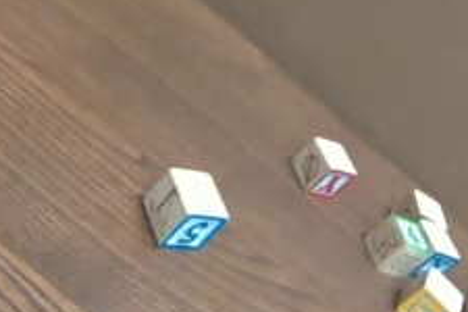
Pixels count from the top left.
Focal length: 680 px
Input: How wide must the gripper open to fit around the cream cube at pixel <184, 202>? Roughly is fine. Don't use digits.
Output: Forty-one millimetres
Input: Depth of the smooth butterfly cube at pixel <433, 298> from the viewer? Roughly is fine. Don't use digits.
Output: Four hundred forty-four millimetres
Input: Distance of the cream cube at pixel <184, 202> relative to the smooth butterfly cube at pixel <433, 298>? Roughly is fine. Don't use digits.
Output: Two hundred one millimetres
